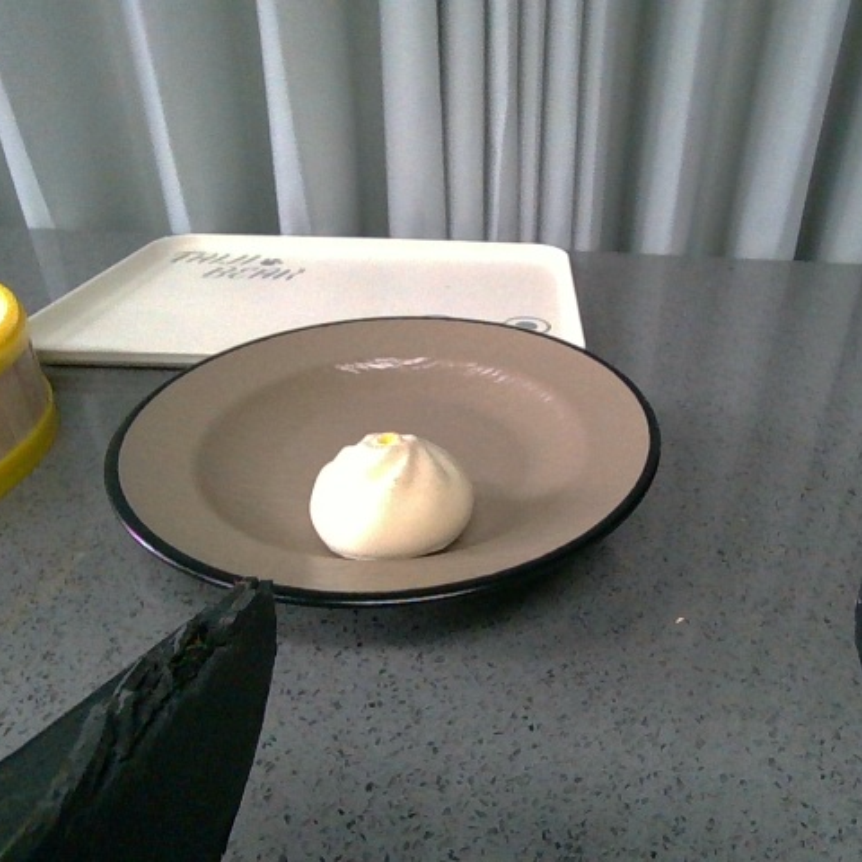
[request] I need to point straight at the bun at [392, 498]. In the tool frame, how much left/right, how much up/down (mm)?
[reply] Left by 42 mm, down by 66 mm
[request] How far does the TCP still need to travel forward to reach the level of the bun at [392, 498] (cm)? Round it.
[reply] 12 cm
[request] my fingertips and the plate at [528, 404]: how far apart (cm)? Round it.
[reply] 26 cm
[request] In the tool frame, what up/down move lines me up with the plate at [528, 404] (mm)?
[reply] Down by 94 mm
